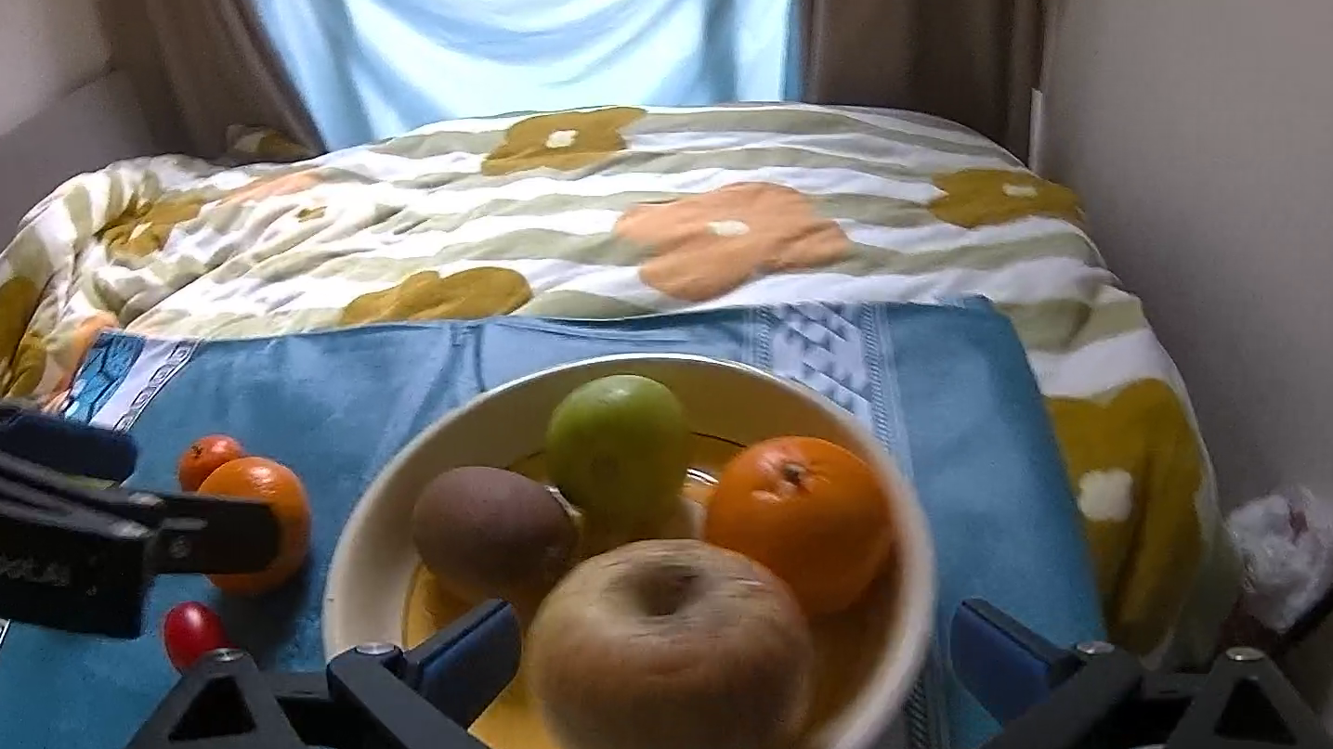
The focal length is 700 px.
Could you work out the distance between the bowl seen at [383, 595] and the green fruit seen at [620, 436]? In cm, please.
~10.3 cm
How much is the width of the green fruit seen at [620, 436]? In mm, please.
Around 51 mm across.
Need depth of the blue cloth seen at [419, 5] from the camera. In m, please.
About 1.250 m.
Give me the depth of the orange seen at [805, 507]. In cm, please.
The depth is 20.0 cm.
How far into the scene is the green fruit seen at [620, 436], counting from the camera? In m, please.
It's 0.232 m away.
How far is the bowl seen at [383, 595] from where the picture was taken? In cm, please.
Around 21.9 cm.
